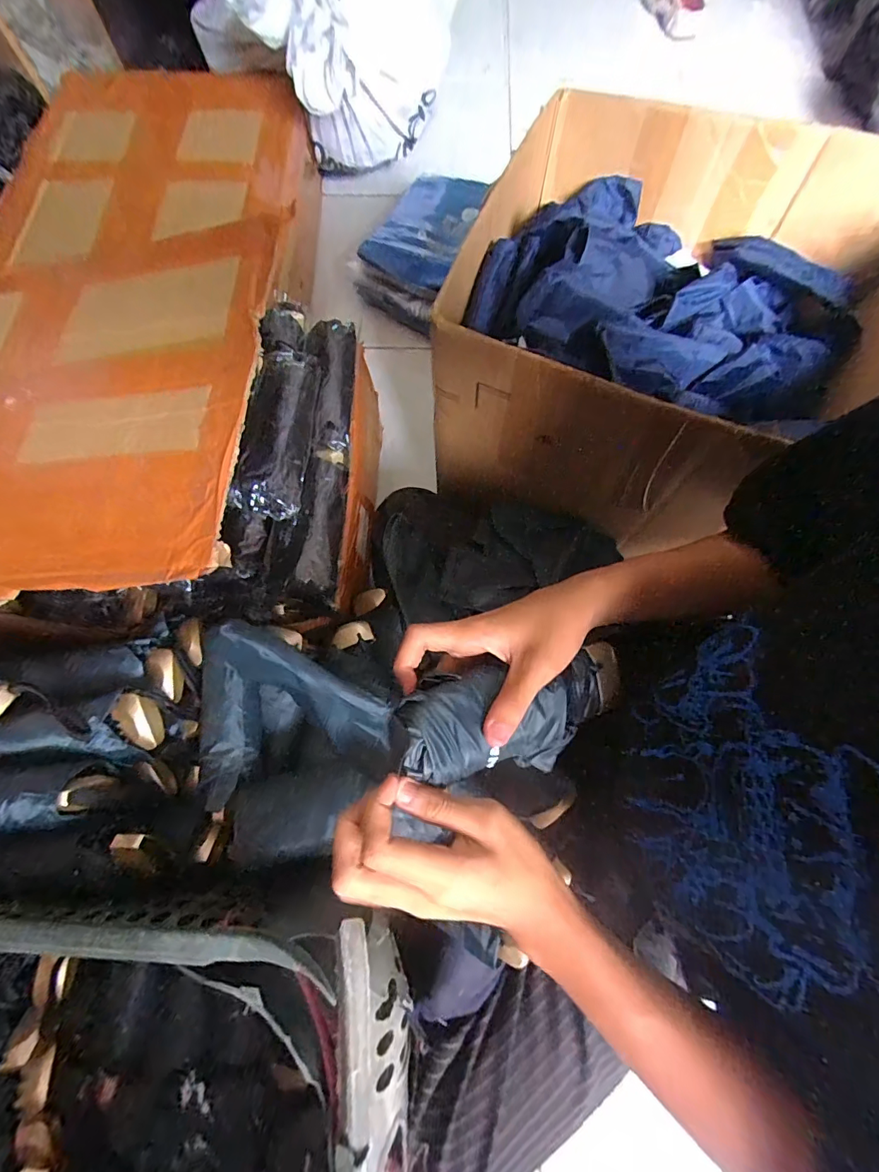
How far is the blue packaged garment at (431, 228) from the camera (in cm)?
80.3
